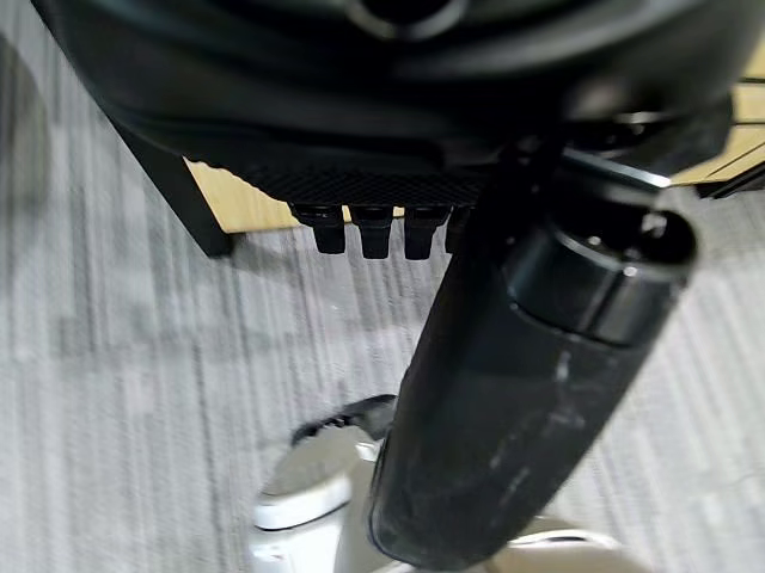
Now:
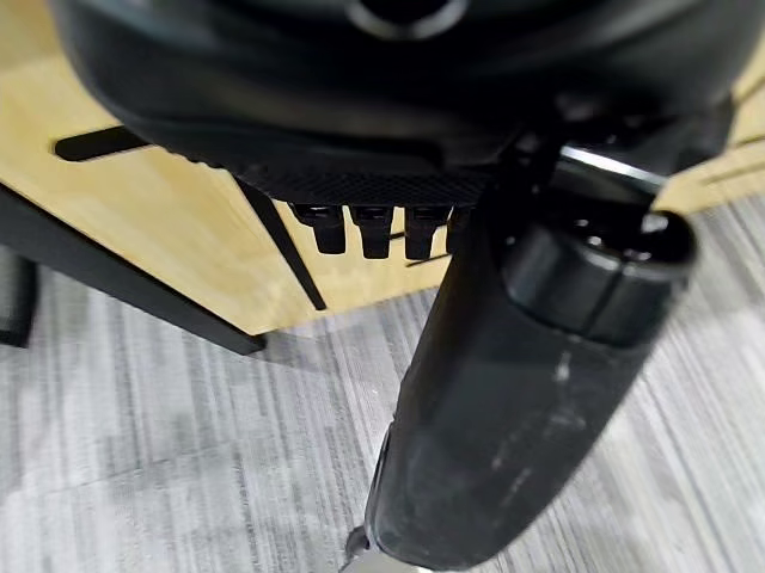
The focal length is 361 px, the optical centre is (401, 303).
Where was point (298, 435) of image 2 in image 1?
[259, 337]
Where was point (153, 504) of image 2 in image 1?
[105, 386]
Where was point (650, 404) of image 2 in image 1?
hidden
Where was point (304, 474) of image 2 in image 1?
[261, 372]
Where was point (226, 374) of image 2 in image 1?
[190, 273]
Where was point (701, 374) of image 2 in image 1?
hidden
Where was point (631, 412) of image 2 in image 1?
hidden
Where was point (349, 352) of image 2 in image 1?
[315, 270]
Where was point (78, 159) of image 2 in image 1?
out of view
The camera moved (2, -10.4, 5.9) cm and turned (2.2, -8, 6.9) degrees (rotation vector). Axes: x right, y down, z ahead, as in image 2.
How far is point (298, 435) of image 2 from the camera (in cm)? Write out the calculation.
Match in image 1: (259, 337)
Lens distortion: small
Without the rotation = (259, 337) rotated by (-2.2, 8, -6.9) degrees = (319, 363)
Parallax in y = 363 − 435 = -72 px
Pixels from centre = 363 − 303 = 60 px
Depth = (focal length × move down − pixels from centre × move ahead) / parallax = (361 × (-10.4) − 60 × 5.9) / (-72) = (-3754.4 − 354) / (-72) = -4108.4 / (-72) = 57.1 cm
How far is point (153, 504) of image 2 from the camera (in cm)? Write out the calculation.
Match in image 1: (105, 386)
Lens distortion: small
Without the rotation = (105, 386) rotated by (-2.2, 8, -6.9) degrees = (190, 422)
Parallax in y = 422 − 504 = -82 px
Pixels from centre = 422 − 303 = 119 px
Depth = (focal length × move down − pixels from centre × move ahead) / parallax = (361 × (-10.4) − 119 × 5.9) / (-82) = (-3754.4 − 702.1) / (-82) = -4456.5 / (-82) = 54.3 cm
